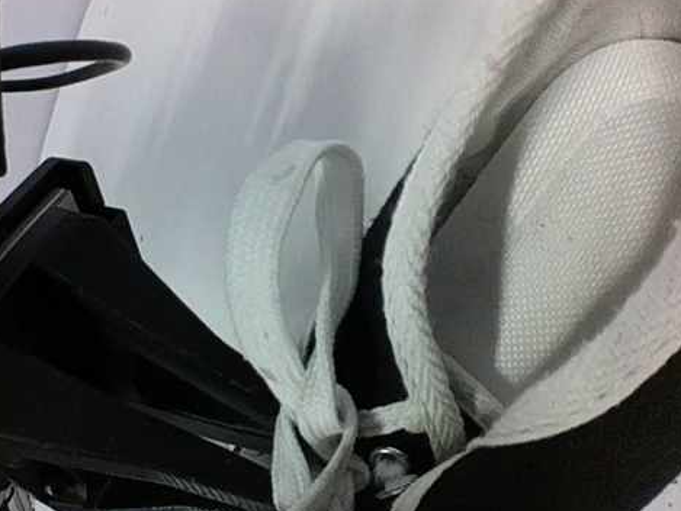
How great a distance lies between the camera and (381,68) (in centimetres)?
17.5

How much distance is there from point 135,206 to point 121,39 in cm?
18.6

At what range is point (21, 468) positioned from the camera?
0.297 feet

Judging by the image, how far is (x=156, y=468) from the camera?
8.2cm

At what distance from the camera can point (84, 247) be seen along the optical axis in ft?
0.338

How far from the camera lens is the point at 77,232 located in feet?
0.343

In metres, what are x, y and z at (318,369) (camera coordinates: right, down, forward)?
(-0.004, 0.019, 0.084)

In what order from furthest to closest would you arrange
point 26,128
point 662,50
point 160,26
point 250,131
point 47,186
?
1. point 26,128
2. point 160,26
3. point 250,131
4. point 47,186
5. point 662,50

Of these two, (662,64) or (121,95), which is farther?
(121,95)

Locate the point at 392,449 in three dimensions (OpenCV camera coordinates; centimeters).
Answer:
(1.0, 3.4, 8.4)

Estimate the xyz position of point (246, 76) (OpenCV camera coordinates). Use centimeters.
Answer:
(-4.5, -8.9, 23.2)

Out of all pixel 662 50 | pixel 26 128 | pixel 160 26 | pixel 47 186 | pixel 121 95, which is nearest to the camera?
pixel 662 50

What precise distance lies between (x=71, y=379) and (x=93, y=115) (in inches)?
14.64

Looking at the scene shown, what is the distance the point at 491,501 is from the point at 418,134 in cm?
12.3

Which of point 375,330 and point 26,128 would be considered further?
point 26,128

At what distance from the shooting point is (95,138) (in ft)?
1.223

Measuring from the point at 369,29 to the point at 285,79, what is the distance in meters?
0.047

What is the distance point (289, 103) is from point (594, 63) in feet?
0.470

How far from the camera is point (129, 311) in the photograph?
0.320 feet

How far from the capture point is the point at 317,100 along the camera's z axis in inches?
7.66

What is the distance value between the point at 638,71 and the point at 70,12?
1.998ft

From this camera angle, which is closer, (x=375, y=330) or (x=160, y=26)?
(x=375, y=330)

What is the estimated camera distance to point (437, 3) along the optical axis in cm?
16.1
